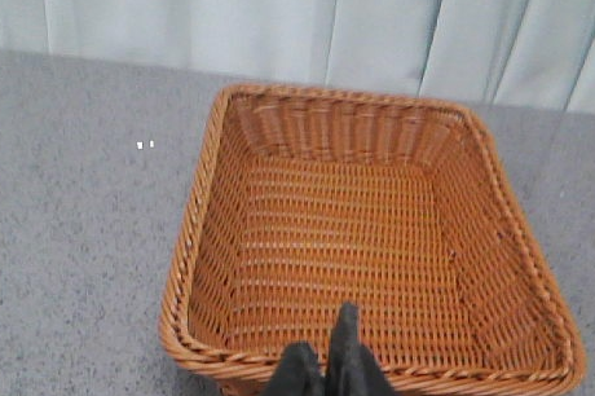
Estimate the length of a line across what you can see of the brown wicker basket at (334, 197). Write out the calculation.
True size ≈ 24.3 cm
Opposite edges: (178, 241), (538, 248)
Size in pixels = √((538 - 178)² + (248 - 241)²) = 360 px
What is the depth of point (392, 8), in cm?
70.7
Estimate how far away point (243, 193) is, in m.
0.54
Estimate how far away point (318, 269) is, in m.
0.48
